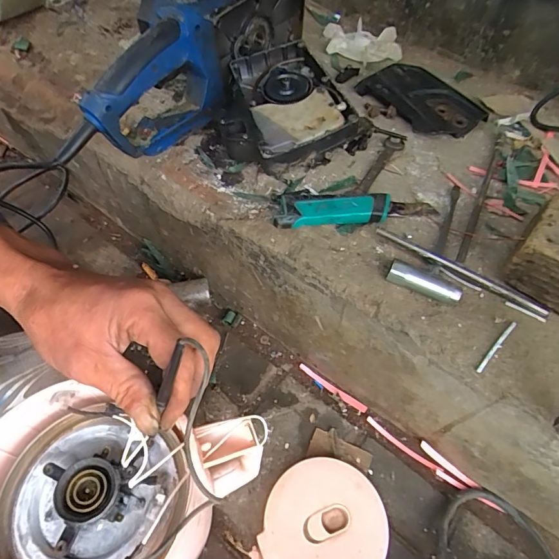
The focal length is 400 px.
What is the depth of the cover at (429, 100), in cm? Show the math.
Edge pixels: (376, 72), (469, 132)
True span across the view: about 16.1 cm
Apparent span = sqrt((469 - 376)^2 + (132 - 72)^2) = 111 px
Distance from the camera = focal length * true span / apparent span = 400 * 16.1 / 111 = 58.0 cm
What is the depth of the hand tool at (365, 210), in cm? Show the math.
Edge pixels: (273, 219), (436, 210)
True span across the view: about 18.0 cm
Apparent span = sqrt((436 - 273)^2 + (219 - 210)^2) = 163 px
Distance from the camera = focal length * true span / apparent span = 400 * 18.0 / 163 = 44.2 cm
